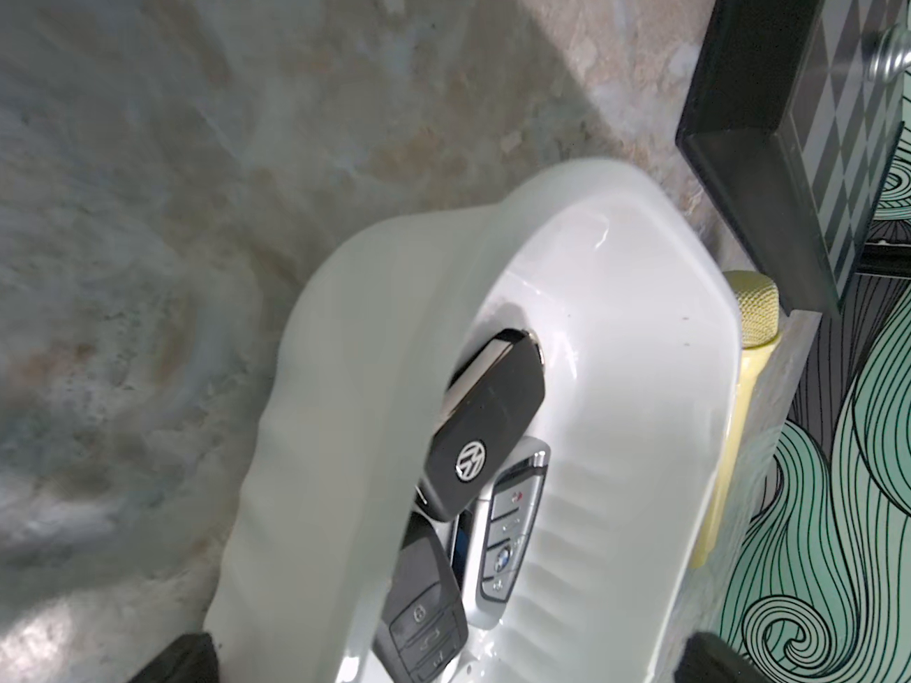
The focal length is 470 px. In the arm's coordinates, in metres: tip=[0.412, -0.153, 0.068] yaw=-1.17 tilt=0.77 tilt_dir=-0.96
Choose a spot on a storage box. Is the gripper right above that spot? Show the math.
Storage box: at (639, 302)
Where the gripper would land: (311, 529)
Gap right in the picture ≈ 0.109 m
Gap up in the picture ≈ 0.053 m
Picture right, in the arm's axes = (cos(yaw), sin(yaw)) = (cos(-1.17), sin(-1.17)) = (0.390, -0.921)
Picture up, in the arm's axes = (-sin(yaw), cos(yaw)) = (0.921, 0.390)
Move = gap right × picture right + gap up × picture up = 0.109 × (0.390, -0.921) + 0.053 × (0.921, 0.390) = (0.091, -0.080) m
New position = tip + move = (0.412, -0.153) + (0.091, -0.080) = (0.503, -0.233) m
Length of the move = √(0.091² + (-0.080)²) = 0.121 m
Lined up (within 0.02 m)? 0.121 ≥ 0.02, so no
